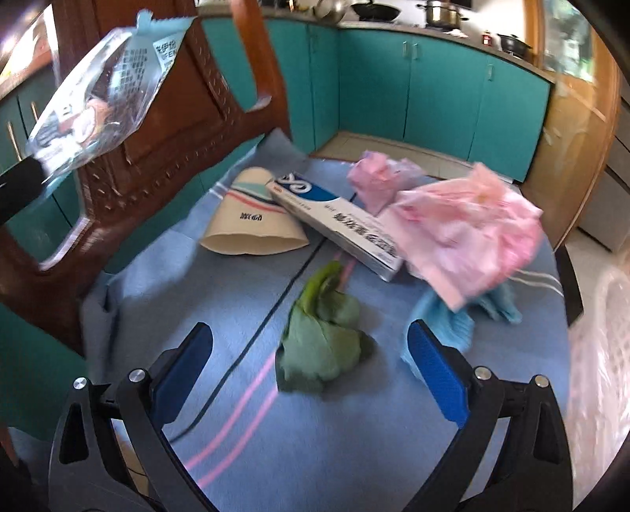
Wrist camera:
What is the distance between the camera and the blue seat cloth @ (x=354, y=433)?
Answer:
11.3 cm
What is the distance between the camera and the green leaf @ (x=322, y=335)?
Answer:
13.2 cm
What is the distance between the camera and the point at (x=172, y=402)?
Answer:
6.4 cm
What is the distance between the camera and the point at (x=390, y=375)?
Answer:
13.7 cm
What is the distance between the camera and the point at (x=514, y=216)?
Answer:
12.2 cm
